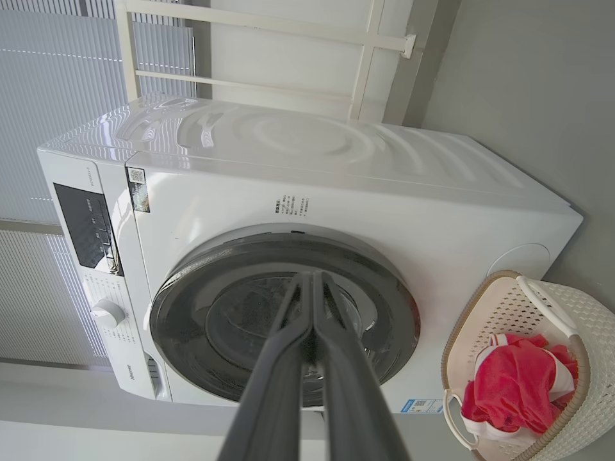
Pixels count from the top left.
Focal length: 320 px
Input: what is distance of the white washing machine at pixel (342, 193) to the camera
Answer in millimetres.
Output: roughly 462 mm
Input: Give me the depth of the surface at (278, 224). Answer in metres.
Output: roughly 0.483 m
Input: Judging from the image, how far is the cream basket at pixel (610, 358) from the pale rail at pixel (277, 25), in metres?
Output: roughly 1.357 m
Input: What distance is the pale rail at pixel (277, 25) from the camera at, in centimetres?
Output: roughly 122.9 cm
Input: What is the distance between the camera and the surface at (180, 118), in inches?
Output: roughly 25.5 in
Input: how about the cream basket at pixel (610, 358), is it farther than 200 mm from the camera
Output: yes
